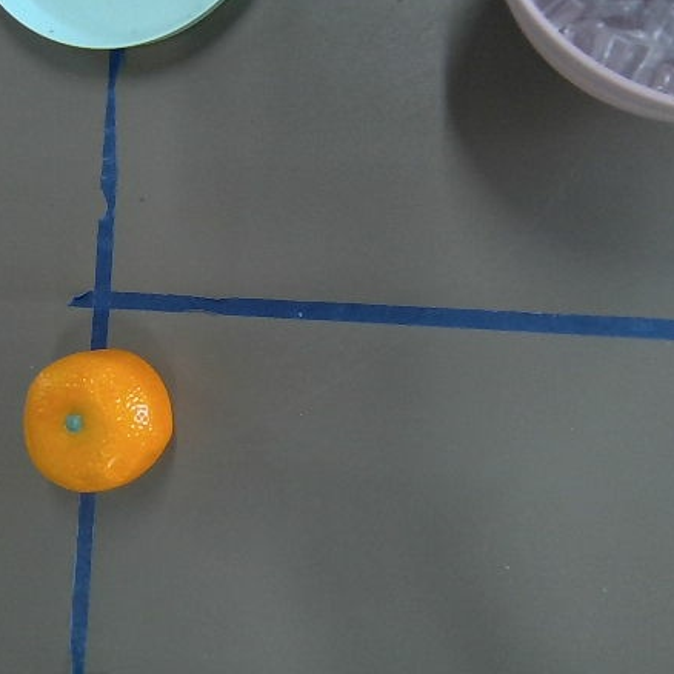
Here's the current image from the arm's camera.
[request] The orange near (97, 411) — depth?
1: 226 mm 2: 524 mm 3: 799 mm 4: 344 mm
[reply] 4
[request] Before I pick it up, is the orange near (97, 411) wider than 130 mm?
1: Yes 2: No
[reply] 2
